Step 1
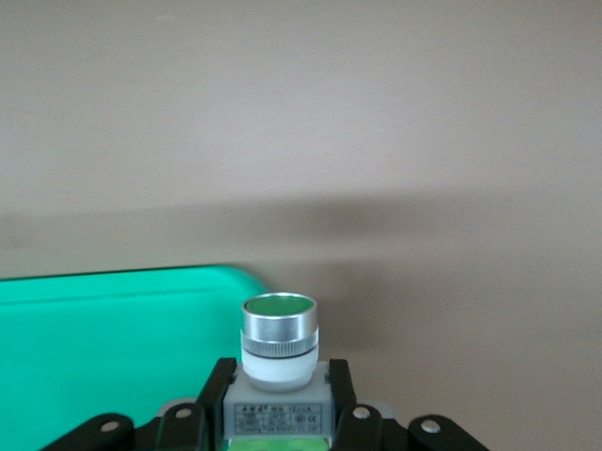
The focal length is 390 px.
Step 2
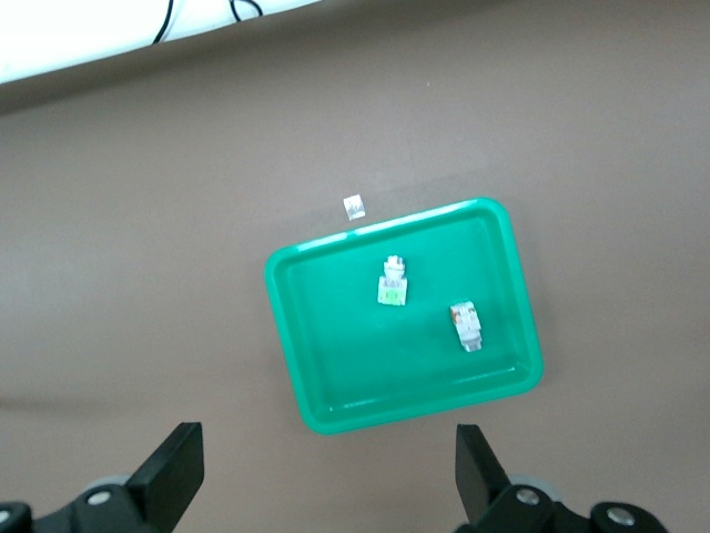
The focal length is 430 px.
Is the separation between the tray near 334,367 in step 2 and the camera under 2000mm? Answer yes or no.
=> yes
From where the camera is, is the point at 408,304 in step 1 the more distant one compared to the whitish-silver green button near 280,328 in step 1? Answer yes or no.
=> yes
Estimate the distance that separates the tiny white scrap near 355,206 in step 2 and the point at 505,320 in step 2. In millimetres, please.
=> 259
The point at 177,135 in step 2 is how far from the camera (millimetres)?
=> 609
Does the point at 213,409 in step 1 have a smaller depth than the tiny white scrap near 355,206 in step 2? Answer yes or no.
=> yes
